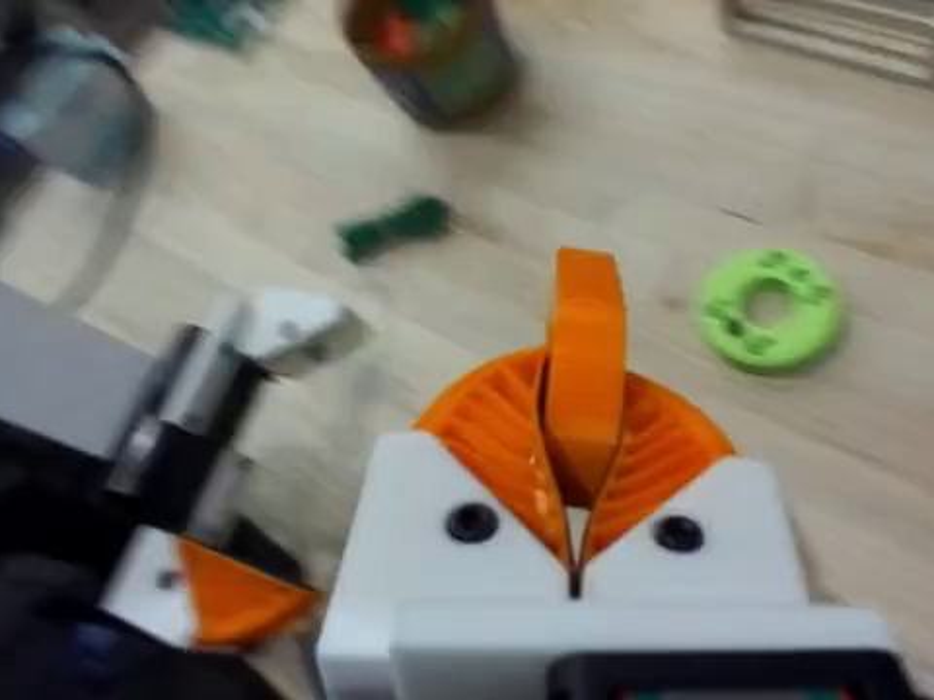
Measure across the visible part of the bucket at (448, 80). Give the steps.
Actual span ≈ 13.7 cm
Edge pixels: (362, 64), (516, 64)
Span in pixels = 516 − 362 = 154 px
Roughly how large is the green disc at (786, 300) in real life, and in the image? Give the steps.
Actual span ≈ 8.9 cm
Edge pixels: (705, 341), (830, 278)
Span in pixels = √((830 − 705)² + (341 − 278)²) = 140 px
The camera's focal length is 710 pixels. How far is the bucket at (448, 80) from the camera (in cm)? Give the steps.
Distance from the camera = focal length × actual span ÷ span in pixels = 710 × 13.7 ÷ 154 = 63.2 cm
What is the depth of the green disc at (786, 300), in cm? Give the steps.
Distance from the camera = focal length × actual span ÷ span in pixels = 710 × 8.9 ÷ 140 = 45.1 cm
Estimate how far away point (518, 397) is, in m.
0.170
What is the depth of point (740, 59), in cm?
59.1
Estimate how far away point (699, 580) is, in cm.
12.8
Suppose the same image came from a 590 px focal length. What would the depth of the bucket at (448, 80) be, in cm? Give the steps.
Distance from the camera = focal length × actual span ÷ span in pixels = 590 × 13.7 ÷ 154 = 52.5 cm
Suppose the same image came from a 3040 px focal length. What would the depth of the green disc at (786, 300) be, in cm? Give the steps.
Distance from the camera = focal length × actual span ÷ span in pixels = 3040 × 8.9 ÷ 140 = 193.3 cm
